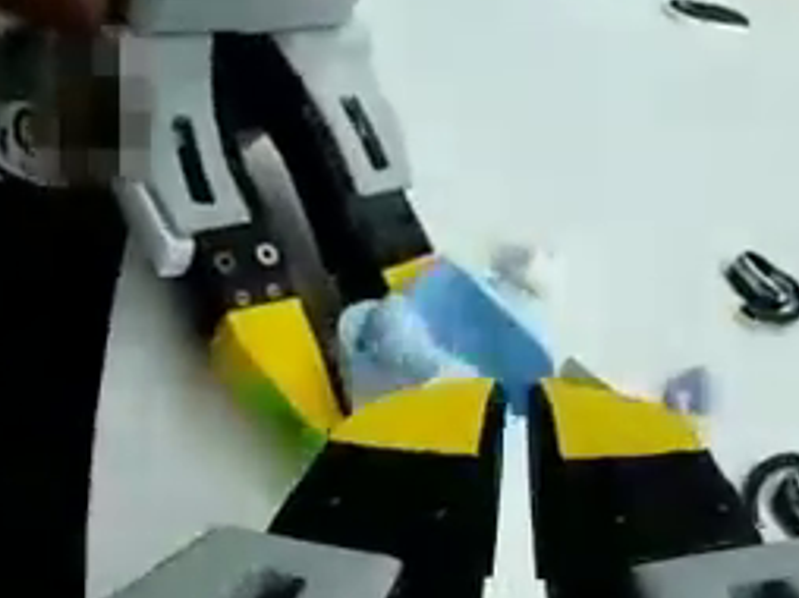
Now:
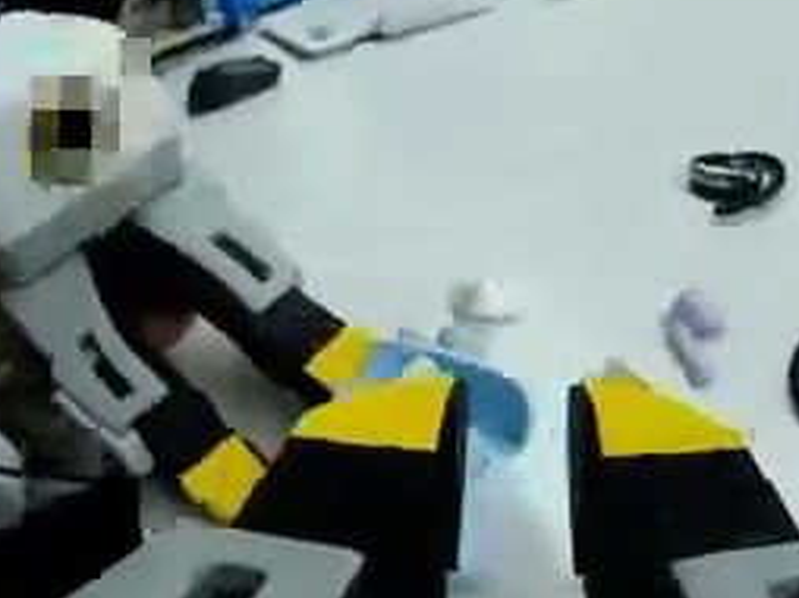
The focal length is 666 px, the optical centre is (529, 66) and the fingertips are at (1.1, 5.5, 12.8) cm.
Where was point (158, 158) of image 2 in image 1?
[337, 1]
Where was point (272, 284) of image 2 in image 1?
[383, 176]
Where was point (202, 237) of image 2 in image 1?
[334, 92]
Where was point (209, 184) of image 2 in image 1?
[359, 43]
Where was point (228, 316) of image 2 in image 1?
[321, 173]
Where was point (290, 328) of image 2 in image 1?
[384, 226]
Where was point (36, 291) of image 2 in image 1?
[151, 46]
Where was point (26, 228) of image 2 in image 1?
out of view
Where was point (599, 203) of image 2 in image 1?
[651, 236]
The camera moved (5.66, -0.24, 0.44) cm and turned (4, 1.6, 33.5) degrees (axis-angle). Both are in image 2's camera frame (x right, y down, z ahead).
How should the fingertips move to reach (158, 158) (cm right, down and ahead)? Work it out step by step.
In image 1: (337, 1)
Lens distortion: too large to triangulate
Depth ≈ 18.4 cm
Right of the camera ≈ -11.6 cm
Down from the camera ≈ 2.9 cm
Offset = (right, down, depth) - fingertips = (-11.6, 2.9, 18.4) - (1.1, 5.5, 12.8) = (-12.7, -2.6, 5.6) cm
Would the fingertips close on that exact spot? no
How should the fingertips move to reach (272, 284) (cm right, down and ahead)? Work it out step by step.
In image 1: (383, 176)
Lens distortion: too large to triangulate
Depth ≈ 18.1 cm
Right of the camera ≈ -7.7 cm
Down from the camera ≈ 6.5 cm
Offset = (right, down, depth) - fingertips = (-7.7, 6.5, 18.1) - (1.1, 5.5, 12.8) = (-8.8, 1.0, 5.3) cm
Would the fingertips close on that exact spot? no
